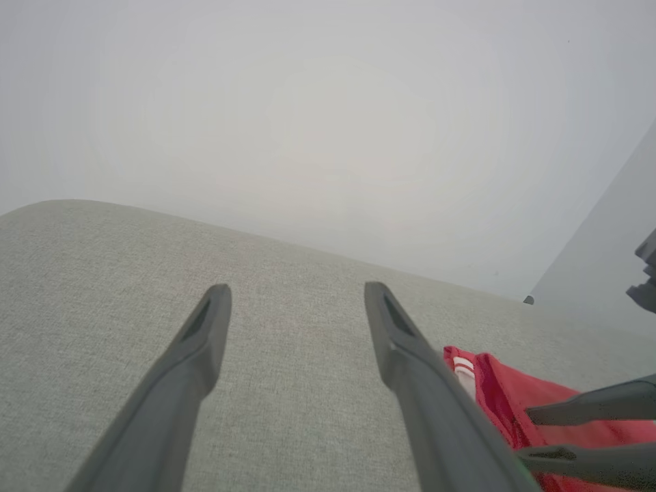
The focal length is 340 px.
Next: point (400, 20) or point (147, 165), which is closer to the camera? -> point (400, 20)
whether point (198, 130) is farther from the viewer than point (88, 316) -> yep
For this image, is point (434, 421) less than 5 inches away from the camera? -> yep
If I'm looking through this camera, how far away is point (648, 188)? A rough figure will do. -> about 26 inches
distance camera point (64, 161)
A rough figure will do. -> about 23 inches
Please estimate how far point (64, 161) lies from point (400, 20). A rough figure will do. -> about 25 inches
